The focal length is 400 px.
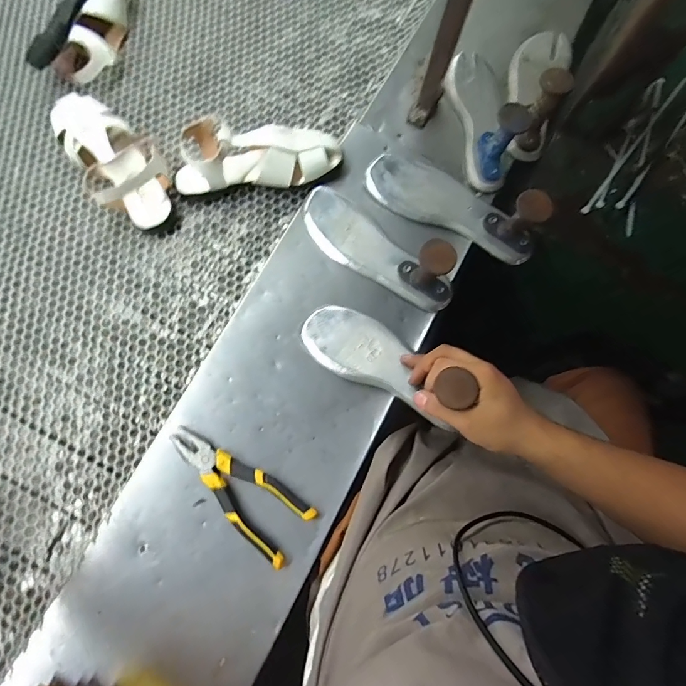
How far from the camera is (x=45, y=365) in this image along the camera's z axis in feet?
1.805

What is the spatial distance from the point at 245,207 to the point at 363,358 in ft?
0.987

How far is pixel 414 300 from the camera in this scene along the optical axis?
1.829 ft

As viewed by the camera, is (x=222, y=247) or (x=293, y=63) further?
(x=293, y=63)

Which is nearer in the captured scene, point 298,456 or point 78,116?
point 298,456

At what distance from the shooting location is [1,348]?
1.818ft

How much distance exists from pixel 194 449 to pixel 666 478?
0.500 metres

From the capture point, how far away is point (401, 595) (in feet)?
1.209

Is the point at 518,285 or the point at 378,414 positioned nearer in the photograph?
the point at 378,414

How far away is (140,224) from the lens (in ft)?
1.908

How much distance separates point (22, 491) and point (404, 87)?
2.613 feet

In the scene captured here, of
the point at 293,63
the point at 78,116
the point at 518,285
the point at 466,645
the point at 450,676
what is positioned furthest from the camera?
the point at 518,285

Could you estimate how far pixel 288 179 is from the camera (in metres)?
0.571

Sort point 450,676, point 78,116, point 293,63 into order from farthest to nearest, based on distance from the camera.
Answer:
point 293,63
point 78,116
point 450,676

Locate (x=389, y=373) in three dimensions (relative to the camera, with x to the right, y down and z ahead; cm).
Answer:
(6.0, 3.9, 51.7)

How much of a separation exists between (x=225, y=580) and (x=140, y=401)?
25.2cm

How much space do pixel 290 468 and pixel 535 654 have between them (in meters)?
0.328

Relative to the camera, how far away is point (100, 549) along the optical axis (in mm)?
475

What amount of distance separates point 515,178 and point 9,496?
0.877 m

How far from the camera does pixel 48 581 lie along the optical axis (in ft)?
1.599

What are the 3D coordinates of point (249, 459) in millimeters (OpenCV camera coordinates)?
(-117, 147, 505)

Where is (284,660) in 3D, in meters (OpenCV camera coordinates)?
(-0.069, 0.377, 0.477)

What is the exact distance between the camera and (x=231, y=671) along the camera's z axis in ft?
1.483
